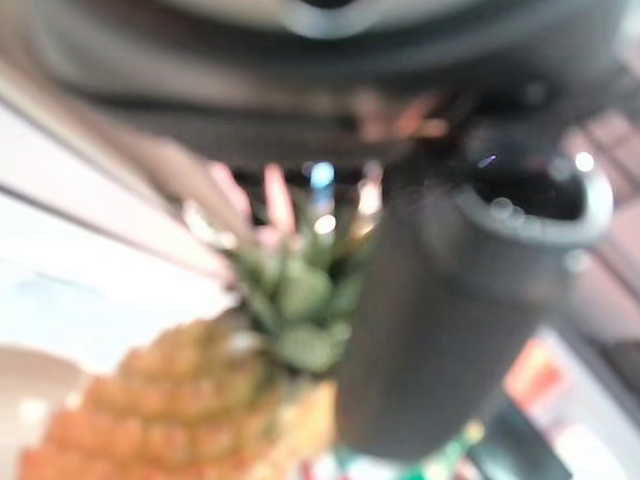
What depth does the camera see the spot at pixel [196, 475] at, in centimetres? 11.9
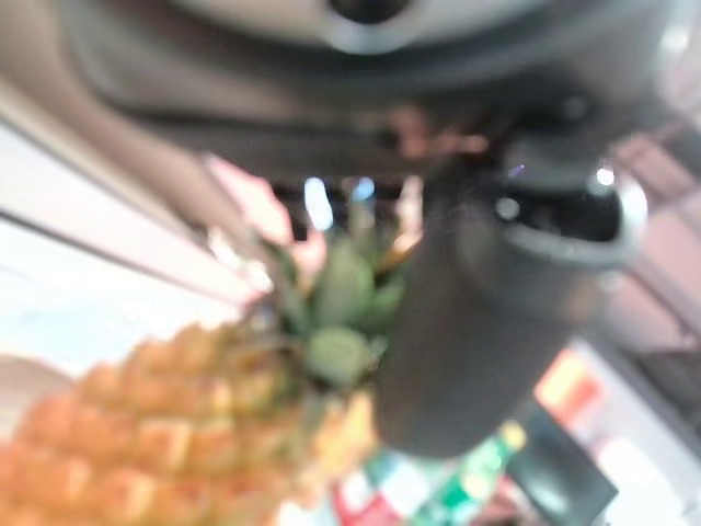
What depth does the camera see the spot at pixel [429, 328] at, in centimetres? 7.5
